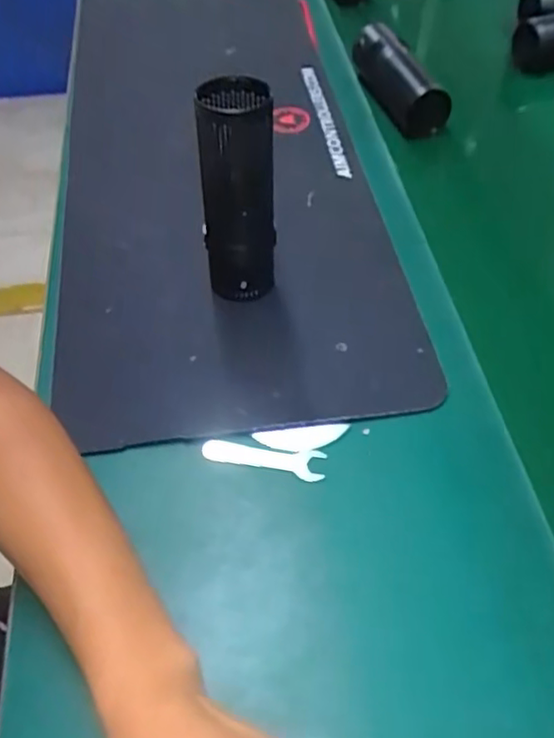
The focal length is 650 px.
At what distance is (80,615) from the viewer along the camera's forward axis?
0.33 meters

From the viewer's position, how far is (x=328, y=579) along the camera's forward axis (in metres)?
0.41

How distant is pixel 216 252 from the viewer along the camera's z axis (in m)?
0.53

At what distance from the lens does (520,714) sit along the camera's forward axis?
1.181 ft

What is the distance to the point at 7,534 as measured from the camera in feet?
1.21

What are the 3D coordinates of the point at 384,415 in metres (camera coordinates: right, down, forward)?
(0.079, 0.034, 0.478)

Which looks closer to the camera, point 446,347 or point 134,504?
point 134,504

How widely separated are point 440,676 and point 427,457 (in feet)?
0.48

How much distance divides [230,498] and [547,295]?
2.906ft

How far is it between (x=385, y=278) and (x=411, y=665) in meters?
0.30

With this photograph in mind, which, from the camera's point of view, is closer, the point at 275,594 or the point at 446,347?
the point at 275,594

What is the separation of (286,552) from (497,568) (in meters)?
0.14

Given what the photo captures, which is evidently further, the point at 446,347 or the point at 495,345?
the point at 495,345

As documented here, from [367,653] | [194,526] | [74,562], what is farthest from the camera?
[194,526]

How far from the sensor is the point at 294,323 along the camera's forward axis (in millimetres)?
556

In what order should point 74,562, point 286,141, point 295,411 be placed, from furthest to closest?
1. point 286,141
2. point 295,411
3. point 74,562

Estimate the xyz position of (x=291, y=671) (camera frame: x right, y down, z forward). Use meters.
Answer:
(0.008, 0.175, 0.374)

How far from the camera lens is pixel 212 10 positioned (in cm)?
91.5

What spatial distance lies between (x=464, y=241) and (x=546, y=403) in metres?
0.39

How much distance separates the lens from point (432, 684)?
374 millimetres

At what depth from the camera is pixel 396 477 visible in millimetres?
454

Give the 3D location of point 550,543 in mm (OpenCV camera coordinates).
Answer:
(175, 112, 417)

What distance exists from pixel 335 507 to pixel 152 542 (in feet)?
0.40
